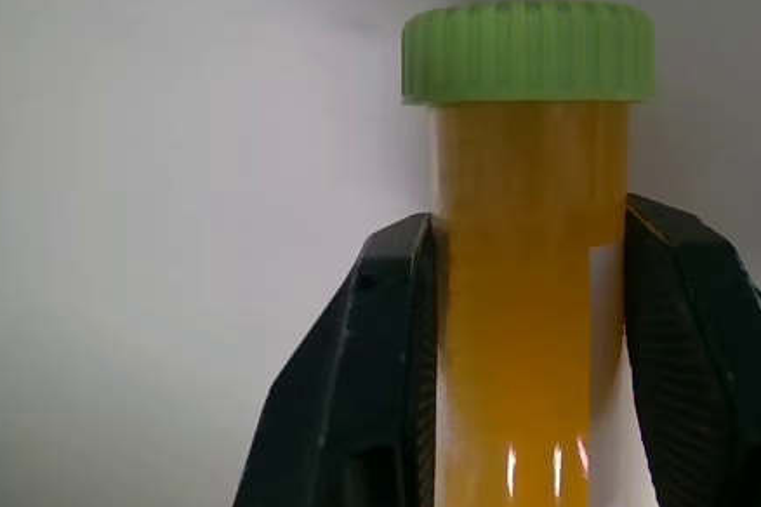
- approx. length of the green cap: 3 cm
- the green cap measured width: 1 cm
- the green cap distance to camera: 8 cm
